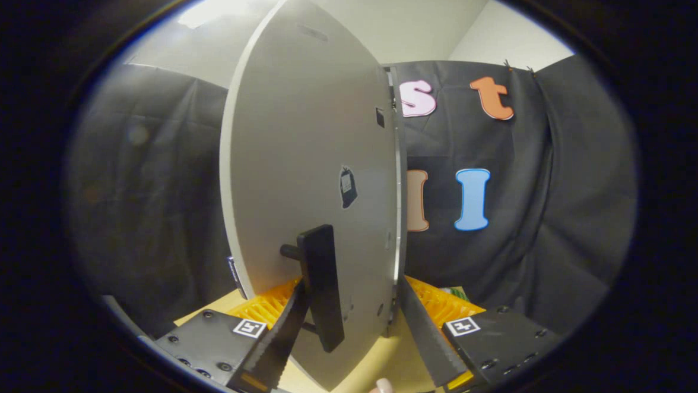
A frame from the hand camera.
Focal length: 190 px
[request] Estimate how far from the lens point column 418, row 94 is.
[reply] about 76.2 centimetres
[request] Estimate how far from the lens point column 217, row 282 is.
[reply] about 83.0 centimetres
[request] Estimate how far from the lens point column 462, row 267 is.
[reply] about 79.9 centimetres
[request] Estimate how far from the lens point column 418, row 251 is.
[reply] about 88.8 centimetres
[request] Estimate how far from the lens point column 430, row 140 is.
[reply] about 78.6 centimetres
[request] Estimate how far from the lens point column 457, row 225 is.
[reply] about 78.6 centimetres
